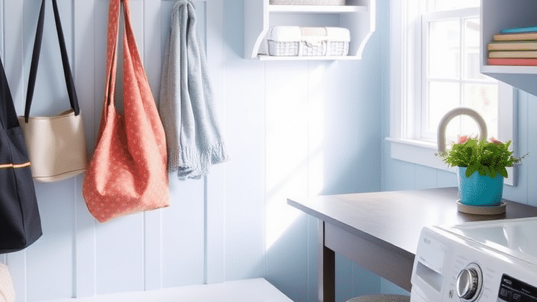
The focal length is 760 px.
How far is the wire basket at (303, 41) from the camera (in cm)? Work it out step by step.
Endpoints: (267, 41), (349, 42)
Real size ≈ 30.4 cm
Size in the image = √((349 - 267)² + (42 - 41)²) = 82 px
Depth = focal length · real size / size in the image = 760 · 30.4 / 82 = 281.8 cm
